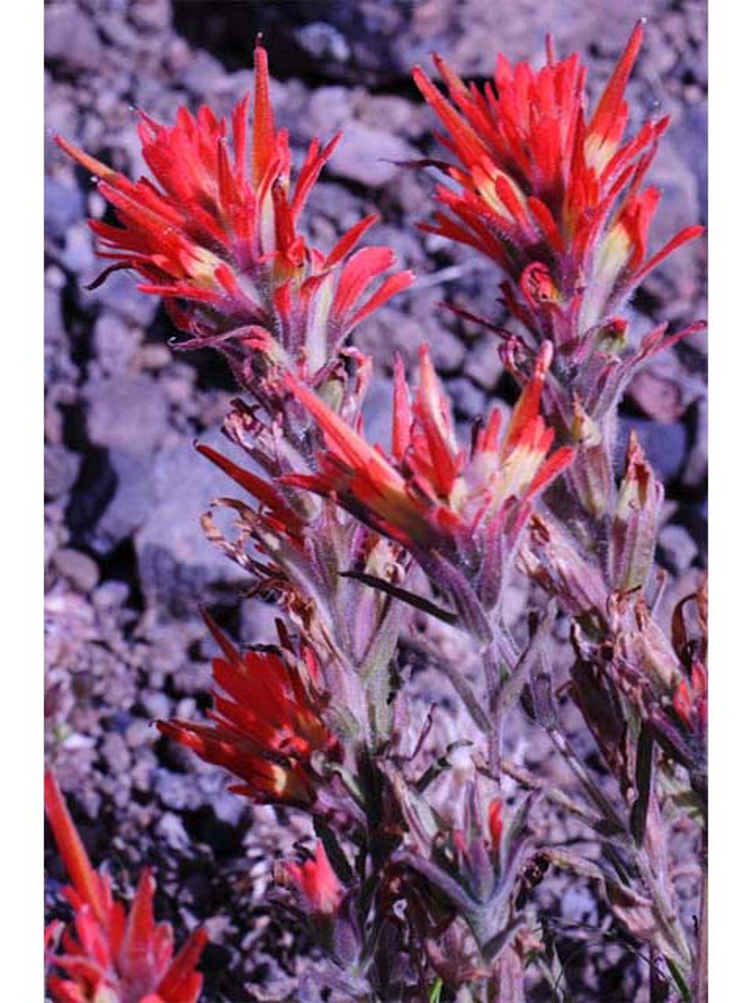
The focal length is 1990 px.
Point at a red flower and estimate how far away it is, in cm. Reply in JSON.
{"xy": [238, 235], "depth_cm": 27.6}
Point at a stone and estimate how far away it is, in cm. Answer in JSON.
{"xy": [182, 530], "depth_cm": 38.8}
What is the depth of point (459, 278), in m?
0.43
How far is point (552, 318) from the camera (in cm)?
28.0
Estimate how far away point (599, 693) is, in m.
0.29
